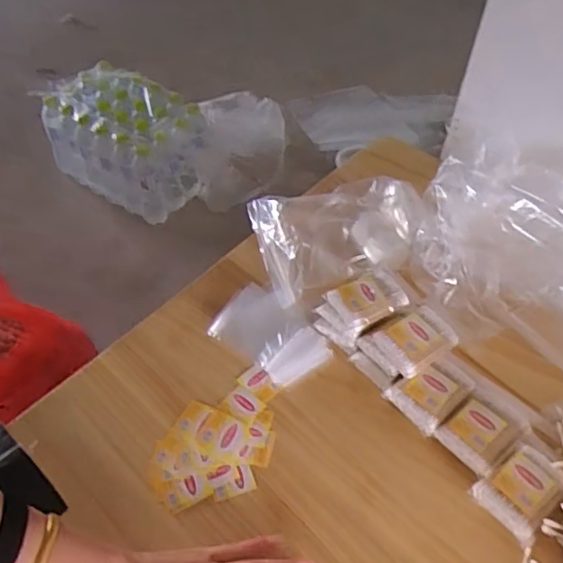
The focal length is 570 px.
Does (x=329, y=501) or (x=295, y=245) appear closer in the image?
(x=329, y=501)

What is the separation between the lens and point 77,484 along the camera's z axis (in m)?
0.562

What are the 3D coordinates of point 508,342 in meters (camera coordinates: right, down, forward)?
(0.252, 0.068, 0.633)

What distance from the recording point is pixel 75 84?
143.9 cm

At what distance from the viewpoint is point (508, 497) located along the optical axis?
0.512 meters

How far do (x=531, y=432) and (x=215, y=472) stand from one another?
0.313 meters

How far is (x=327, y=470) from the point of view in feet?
1.868

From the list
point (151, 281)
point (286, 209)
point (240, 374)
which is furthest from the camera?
point (151, 281)

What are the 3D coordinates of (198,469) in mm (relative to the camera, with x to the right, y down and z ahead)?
(-82, 186, 564)

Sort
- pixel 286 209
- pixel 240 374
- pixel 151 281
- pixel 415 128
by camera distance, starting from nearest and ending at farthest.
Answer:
pixel 240 374 → pixel 286 209 → pixel 151 281 → pixel 415 128

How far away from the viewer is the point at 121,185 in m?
1.437

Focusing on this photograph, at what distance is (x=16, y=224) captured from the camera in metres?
1.550

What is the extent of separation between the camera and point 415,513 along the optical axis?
0.539 metres

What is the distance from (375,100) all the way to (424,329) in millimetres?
1235

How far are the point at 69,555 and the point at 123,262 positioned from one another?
104.0cm

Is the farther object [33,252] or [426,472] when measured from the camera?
[33,252]

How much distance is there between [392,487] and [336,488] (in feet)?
0.180

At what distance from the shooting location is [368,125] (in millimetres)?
1615

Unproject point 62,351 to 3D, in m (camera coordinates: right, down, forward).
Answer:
(-0.409, 0.131, 1.060)

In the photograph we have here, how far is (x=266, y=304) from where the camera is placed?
26.64 inches

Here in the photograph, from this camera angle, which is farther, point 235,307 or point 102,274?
point 102,274

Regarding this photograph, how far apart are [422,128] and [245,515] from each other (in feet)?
4.501

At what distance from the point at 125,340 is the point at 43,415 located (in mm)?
117
